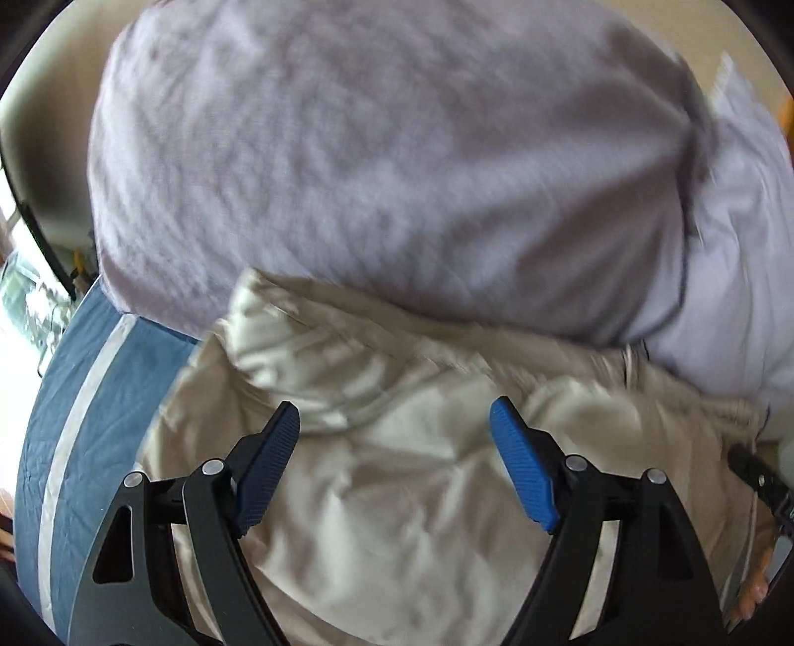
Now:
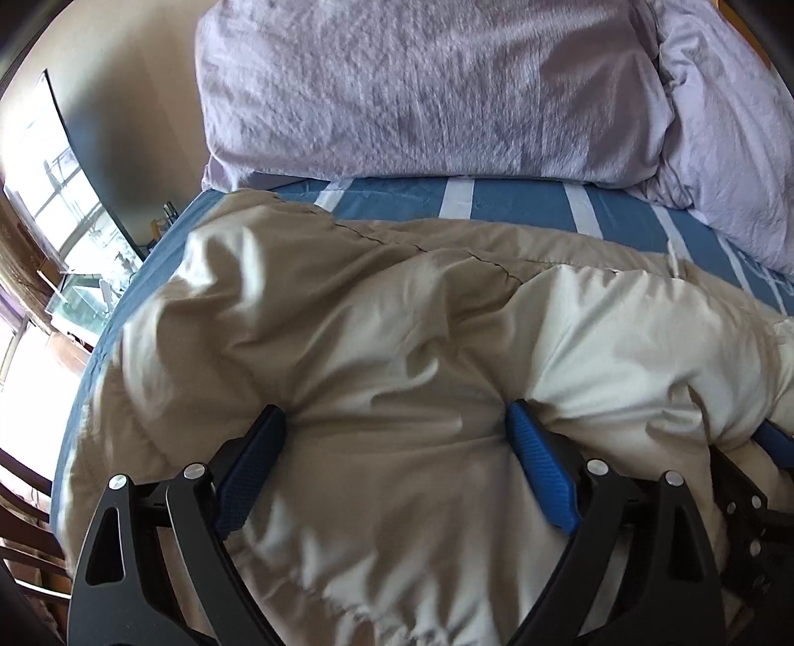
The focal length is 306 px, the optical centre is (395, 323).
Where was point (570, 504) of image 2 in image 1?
on the gripper
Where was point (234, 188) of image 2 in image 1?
[122, 302]
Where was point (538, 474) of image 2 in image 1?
on the gripper
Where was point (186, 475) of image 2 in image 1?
on the gripper
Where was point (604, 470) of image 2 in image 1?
on the gripper
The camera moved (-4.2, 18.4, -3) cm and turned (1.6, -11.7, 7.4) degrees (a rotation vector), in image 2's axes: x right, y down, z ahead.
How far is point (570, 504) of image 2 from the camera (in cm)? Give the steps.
In image 1: it moves with the camera, so can't triangulate
Estimated depth ≈ 6.0 cm
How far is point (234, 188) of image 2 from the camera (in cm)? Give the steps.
In image 1: (122, 302)
Lens distortion: too large to triangulate
Estimated depth ≈ 30.9 cm
